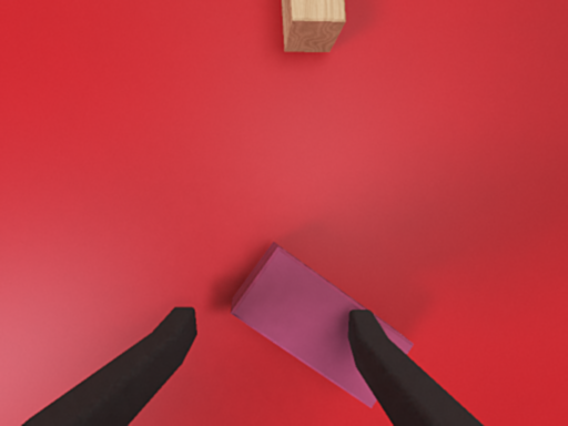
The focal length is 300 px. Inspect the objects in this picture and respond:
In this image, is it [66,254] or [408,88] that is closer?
[66,254]

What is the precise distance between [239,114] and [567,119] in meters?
0.183

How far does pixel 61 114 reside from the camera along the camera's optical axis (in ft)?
0.439

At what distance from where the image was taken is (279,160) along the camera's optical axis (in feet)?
0.481

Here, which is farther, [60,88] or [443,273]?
[443,273]

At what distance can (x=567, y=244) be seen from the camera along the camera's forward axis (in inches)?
6.60

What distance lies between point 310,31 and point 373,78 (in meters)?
0.042

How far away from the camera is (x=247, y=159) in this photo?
14.5 centimetres

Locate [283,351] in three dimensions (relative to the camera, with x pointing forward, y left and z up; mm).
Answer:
(148, 0, -69)

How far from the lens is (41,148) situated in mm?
133

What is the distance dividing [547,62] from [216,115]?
0.184m

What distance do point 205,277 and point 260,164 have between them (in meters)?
0.061

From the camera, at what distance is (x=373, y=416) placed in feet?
0.505

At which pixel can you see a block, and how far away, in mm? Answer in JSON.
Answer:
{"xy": [306, 317], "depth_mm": 124}

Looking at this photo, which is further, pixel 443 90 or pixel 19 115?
pixel 443 90

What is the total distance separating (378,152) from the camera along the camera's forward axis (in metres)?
0.153

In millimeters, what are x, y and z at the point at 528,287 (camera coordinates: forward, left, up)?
(165, -136, -42)

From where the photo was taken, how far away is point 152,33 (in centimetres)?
13.8
